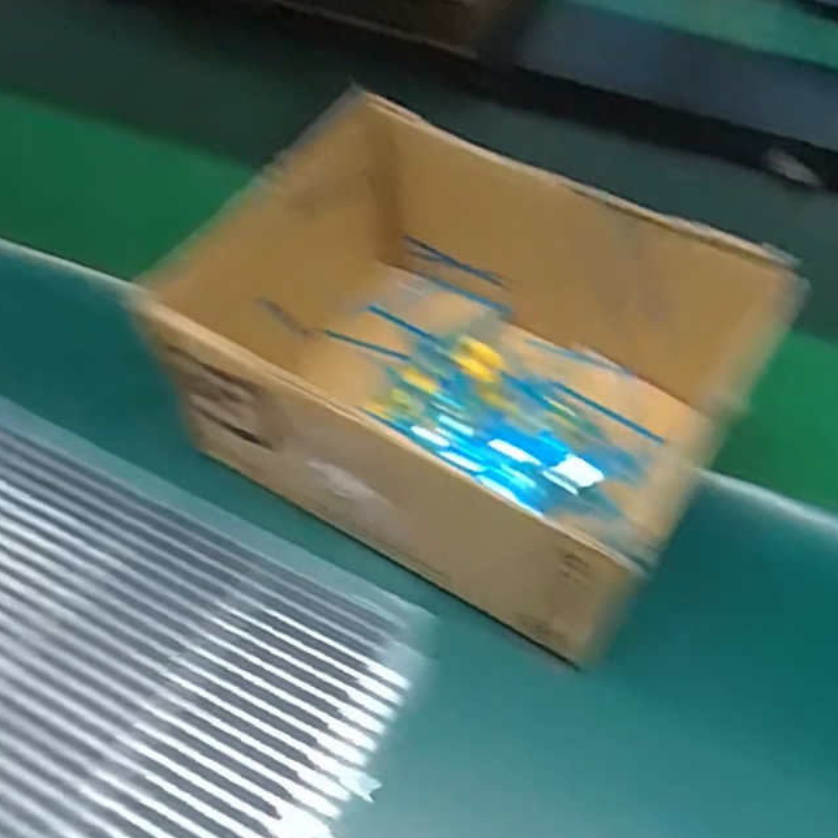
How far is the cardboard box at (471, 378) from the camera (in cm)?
33.0
